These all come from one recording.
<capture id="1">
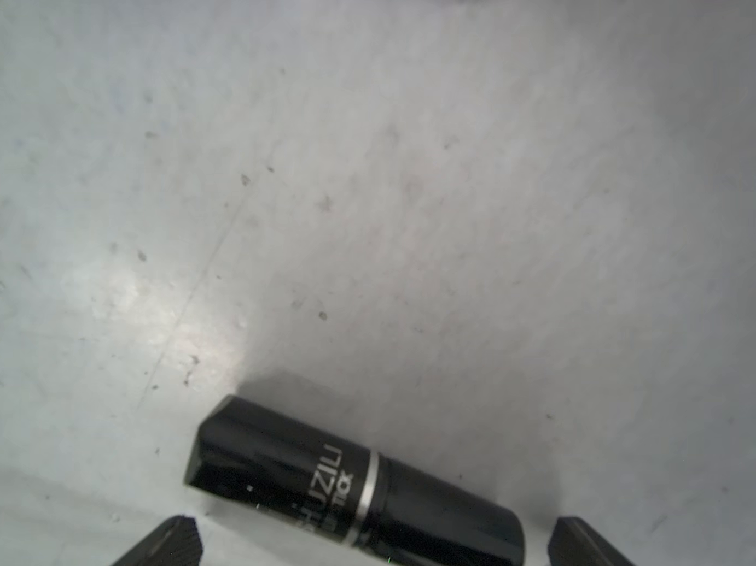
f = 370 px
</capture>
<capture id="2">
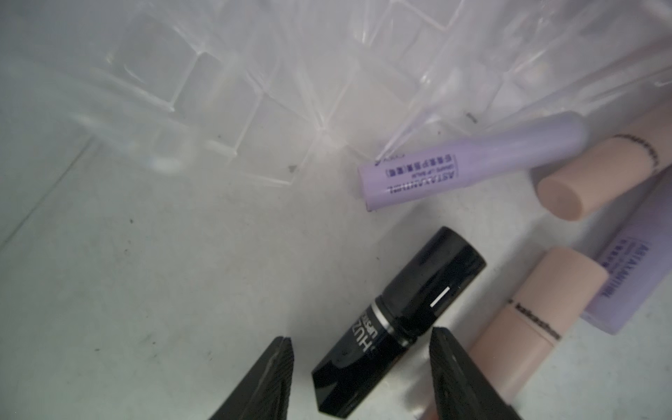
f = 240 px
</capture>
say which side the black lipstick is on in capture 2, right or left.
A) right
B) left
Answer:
A)
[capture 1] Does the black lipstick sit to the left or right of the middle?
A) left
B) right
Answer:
A)
